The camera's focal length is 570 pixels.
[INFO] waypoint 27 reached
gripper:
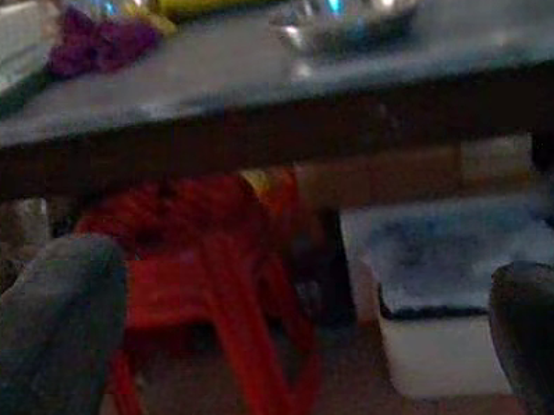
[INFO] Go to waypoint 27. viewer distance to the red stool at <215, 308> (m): 0.766
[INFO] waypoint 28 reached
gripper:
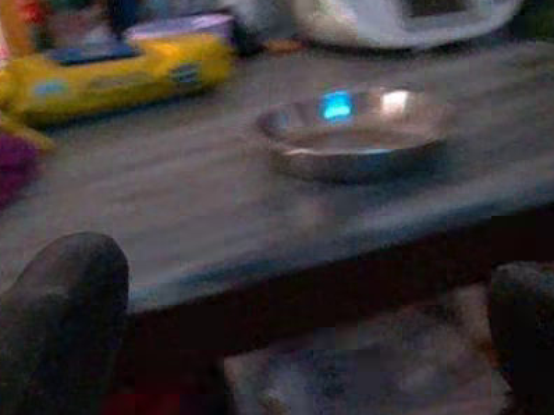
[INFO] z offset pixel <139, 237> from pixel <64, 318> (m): 0.254
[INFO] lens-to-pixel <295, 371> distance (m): 0.849
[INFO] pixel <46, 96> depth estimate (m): 0.535
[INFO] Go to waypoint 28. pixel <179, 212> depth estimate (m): 0.350
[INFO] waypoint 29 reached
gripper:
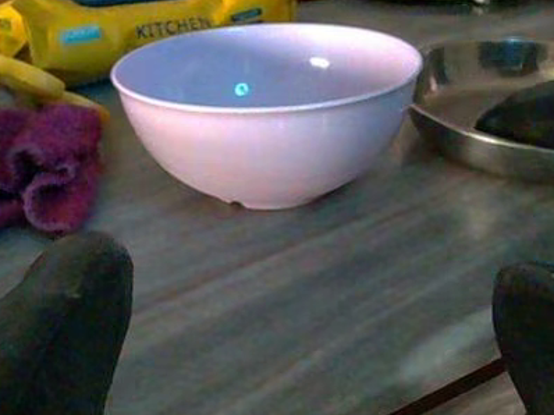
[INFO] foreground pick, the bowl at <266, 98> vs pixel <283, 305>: pixel <283, 305>
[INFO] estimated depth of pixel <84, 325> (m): 0.074
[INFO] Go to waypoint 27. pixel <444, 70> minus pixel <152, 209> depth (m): -0.419
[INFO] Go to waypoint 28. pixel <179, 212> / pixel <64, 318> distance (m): 0.281
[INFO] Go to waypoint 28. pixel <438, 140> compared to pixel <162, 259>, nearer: pixel <162, 259>
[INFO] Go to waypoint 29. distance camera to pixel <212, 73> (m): 0.306
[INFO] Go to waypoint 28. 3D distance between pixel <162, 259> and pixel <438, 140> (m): 0.194
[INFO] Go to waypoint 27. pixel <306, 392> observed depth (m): 0.995
